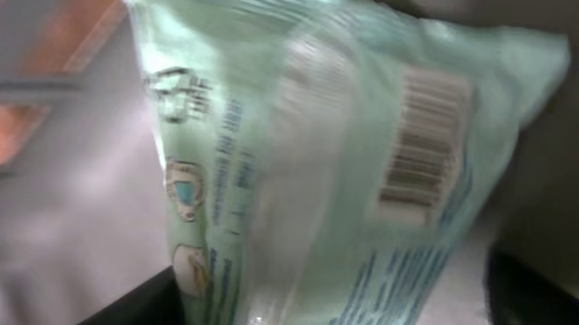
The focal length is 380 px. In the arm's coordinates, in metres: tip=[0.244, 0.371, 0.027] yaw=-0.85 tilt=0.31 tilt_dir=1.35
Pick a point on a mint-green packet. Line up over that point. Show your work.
Mint-green packet: pixel (345, 108)
Going straight down, the gripper lands at: (347, 262)
Offset right in the picture ≈ 0.002 m
Offset up in the picture ≈ 0.042 m
Picture right, in the arm's axes = (cos(yaw), sin(yaw)) = (cos(-0.85), sin(-0.85)) = (0.660, -0.751)
Picture up, in the arm's axes = (-sin(yaw), cos(yaw)) = (0.751, 0.660)
Move = offset right · picture right + offset up · picture up = 0.002 · (0.660, -0.751) + 0.042 · (0.751, 0.660) = (0.033, 0.026) m
New position = tip + move = (0.244, 0.371) + (0.033, 0.026) = (0.277, 0.397) m
Length of the move = √(0.033² + 0.026²) = 0.042 m
Lined up already (within 0.02 m)? 0.042 ≥ 0.02, so no
